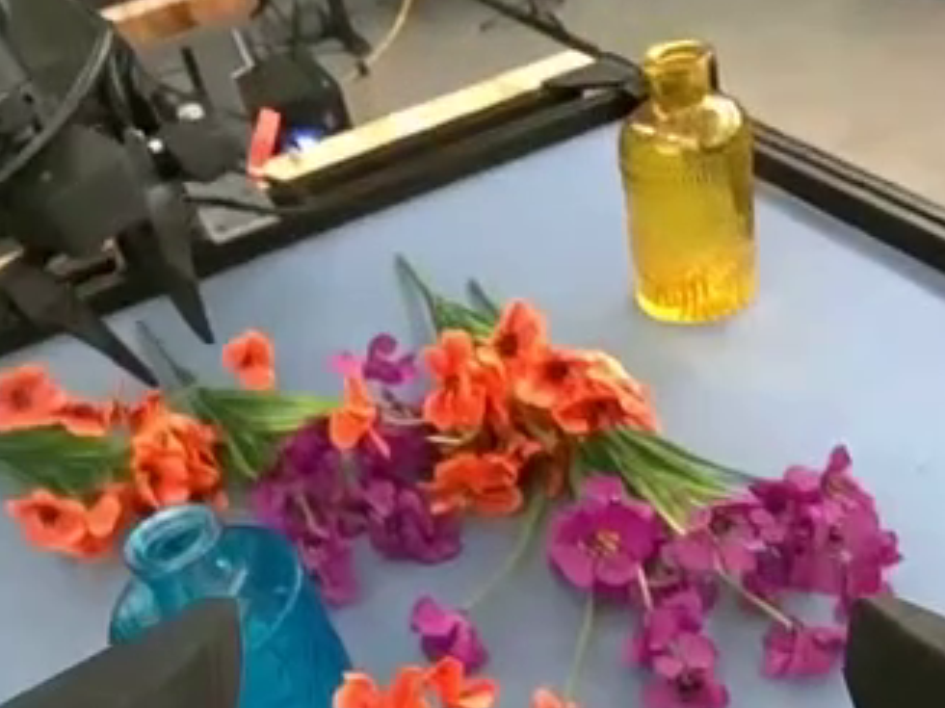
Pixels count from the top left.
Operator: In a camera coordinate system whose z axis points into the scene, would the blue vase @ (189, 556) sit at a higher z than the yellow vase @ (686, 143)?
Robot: no
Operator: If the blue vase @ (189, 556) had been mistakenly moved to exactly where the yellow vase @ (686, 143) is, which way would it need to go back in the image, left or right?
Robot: left
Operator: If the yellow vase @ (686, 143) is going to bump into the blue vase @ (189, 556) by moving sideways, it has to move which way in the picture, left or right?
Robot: left
